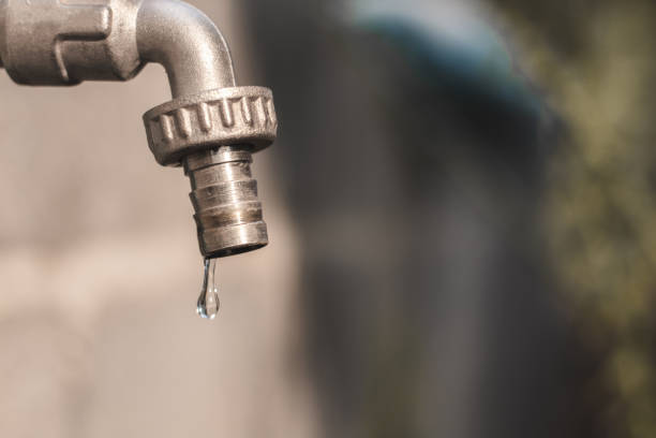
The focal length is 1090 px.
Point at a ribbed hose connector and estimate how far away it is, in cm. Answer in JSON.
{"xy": [225, 202], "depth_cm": 25.5}
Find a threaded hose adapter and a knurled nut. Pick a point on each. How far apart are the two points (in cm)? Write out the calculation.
Threaded hose adapter: at (219, 160), depth ≈ 25.5 cm
Knurled nut: at (211, 122), depth ≈ 24.9 cm
Offset across the image ≈ 0.8 cm
Depth offset = 25.5 − 24.9 = 0.6 cm
Distance = √(offset across the image² + depth offset²) = √(0.8² + 0.6²) = 1.0 cm
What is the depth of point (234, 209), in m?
0.254
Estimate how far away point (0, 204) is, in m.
0.375
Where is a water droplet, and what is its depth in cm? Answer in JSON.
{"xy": [209, 292], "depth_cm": 29.2}
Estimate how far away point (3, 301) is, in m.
0.373
